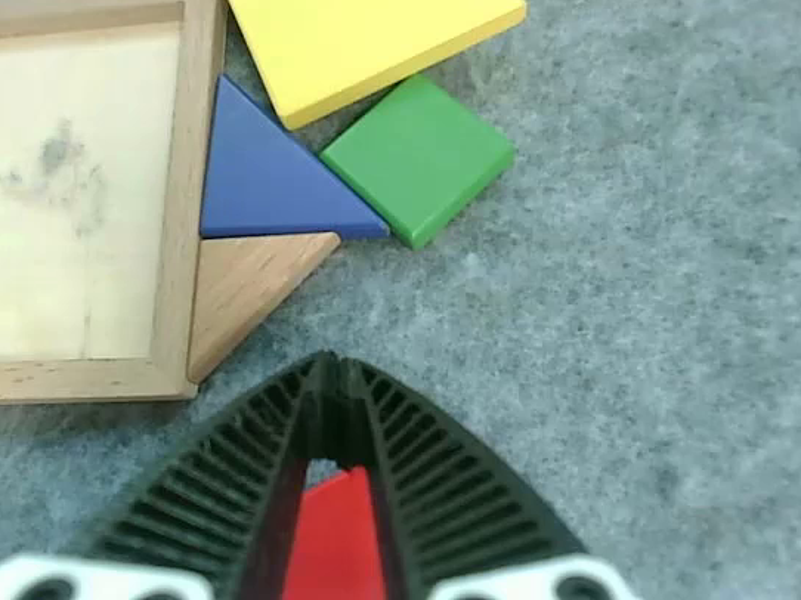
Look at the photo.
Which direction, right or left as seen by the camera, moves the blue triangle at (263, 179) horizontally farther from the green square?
Left

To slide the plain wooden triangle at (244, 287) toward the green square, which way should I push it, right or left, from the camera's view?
Right

